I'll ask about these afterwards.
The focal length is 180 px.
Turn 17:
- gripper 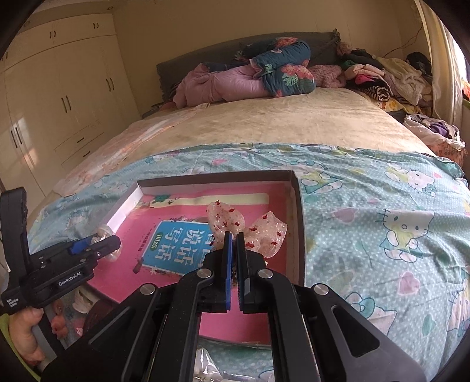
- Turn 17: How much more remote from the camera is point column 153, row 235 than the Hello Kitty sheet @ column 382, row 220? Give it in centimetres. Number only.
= 7.7
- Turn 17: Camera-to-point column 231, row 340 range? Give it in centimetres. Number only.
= 12.1
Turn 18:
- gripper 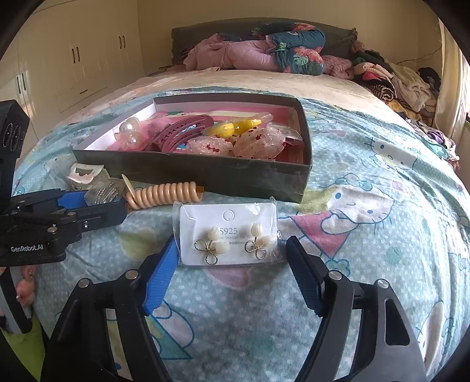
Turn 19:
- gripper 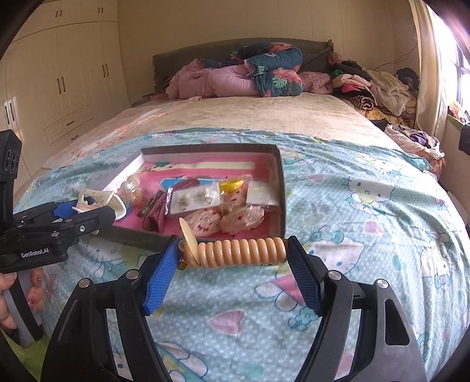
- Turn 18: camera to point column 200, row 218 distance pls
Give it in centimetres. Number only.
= 11.1
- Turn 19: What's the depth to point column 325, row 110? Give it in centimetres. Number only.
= 72.6
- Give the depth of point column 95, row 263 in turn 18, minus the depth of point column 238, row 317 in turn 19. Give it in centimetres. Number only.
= -2.6
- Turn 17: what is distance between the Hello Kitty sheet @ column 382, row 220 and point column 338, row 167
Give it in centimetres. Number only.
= 14.1
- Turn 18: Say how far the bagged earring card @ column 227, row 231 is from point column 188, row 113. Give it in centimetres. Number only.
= 28.7
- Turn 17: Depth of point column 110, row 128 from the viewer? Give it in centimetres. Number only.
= 200.4
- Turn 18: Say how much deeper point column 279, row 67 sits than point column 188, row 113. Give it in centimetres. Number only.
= 60.2
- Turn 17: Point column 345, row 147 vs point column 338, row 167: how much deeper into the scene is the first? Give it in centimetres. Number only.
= 5.6
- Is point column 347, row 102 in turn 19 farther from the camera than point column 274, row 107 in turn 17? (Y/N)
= Y
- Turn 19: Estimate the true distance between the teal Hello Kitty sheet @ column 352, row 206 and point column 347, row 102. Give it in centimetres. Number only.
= 141.0
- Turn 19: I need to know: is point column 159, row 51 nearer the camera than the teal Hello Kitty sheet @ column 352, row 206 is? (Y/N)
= N
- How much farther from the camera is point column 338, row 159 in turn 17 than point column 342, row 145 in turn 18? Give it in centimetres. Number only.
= 9.1
